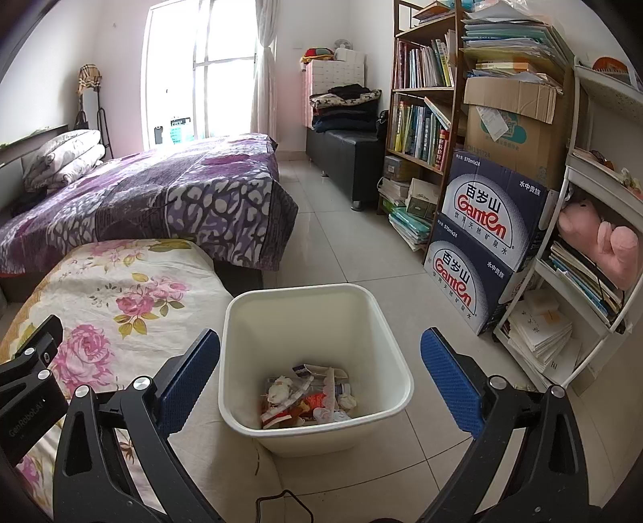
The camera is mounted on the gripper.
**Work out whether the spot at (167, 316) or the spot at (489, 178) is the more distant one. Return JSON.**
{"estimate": "spot at (489, 178)"}

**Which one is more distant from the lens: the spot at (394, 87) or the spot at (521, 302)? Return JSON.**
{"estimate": "spot at (394, 87)"}

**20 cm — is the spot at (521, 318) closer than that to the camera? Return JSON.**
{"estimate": false}

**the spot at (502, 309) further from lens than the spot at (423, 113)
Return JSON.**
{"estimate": false}

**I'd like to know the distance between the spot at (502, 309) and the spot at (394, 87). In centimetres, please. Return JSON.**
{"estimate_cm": 103.9}

